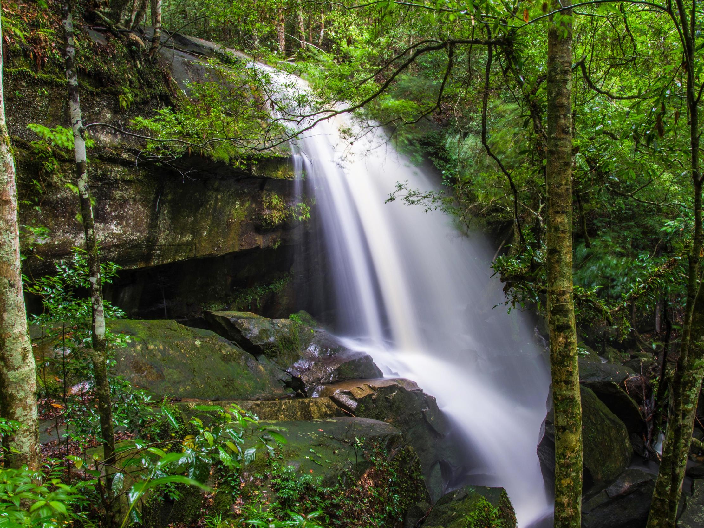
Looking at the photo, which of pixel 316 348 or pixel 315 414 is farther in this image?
pixel 316 348

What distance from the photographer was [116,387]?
385cm

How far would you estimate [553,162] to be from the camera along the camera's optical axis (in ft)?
8.06

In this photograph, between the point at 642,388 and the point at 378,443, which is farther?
the point at 642,388

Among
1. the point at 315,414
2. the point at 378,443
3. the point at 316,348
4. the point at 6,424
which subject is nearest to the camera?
the point at 6,424

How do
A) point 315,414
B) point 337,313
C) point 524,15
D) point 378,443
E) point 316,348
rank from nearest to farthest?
1. point 524,15
2. point 378,443
3. point 315,414
4. point 316,348
5. point 337,313

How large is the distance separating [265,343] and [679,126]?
23.2ft

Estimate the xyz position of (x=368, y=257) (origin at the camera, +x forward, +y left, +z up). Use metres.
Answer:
(12.16, -0.55, 0.18)

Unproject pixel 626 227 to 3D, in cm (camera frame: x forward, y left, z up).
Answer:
(840, -589, 78)

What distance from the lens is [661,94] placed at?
249cm

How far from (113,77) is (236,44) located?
6.85 ft

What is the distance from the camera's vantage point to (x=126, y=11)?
8.52 metres

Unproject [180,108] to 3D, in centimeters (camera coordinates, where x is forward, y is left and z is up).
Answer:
(777, 295, 270)

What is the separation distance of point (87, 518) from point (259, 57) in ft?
21.3

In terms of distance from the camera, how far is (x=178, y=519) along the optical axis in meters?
3.62

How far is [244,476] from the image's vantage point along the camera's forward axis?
407 centimetres

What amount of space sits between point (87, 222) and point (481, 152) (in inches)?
302

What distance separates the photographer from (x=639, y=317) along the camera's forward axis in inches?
368

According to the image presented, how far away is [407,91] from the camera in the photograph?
11082mm

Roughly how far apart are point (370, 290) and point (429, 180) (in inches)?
163

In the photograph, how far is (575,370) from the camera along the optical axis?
240 centimetres

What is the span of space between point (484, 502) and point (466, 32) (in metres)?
5.70

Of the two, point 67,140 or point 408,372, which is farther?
point 408,372
